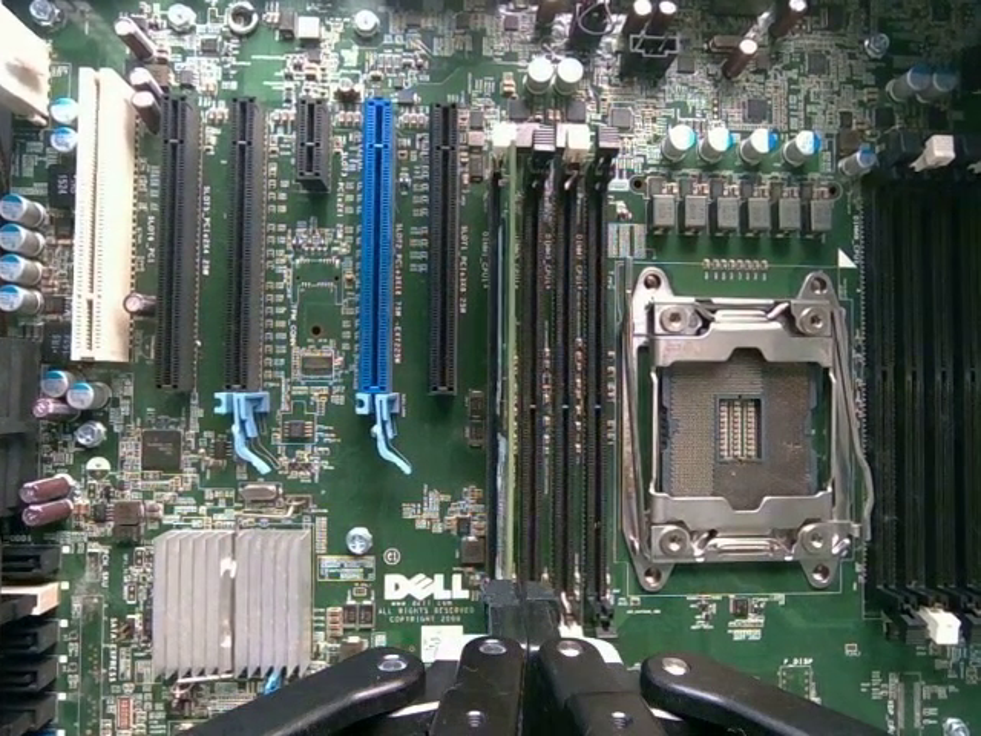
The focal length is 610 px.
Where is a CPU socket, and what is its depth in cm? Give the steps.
Pixel: (741, 422)
Edges: (744, 300), (747, 562)
Span in pixels = √((747 − 744)² + (562 − 300)²) = 262 px
Real span ≈ 8.4 cm
Distance from the camera = focal length × real span / span in pixels = 610 × 8.4 / 262 = 19.6 cm
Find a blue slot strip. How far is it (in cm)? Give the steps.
Pixel: (376, 399)
Edges: (367, 100), (384, 457)
Span in pixels = √((384 − 367)² + (457 − 100)²) = 357 px
Real span ≈ 10.9 cm
Distance from the camera = focal length × real span / span in pixels = 610 × 10.9 / 357 = 18.6 cm
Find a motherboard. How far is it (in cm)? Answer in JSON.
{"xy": [410, 305], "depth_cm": 19.3}
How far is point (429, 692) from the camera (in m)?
0.090
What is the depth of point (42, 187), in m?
0.188
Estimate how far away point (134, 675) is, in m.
0.185
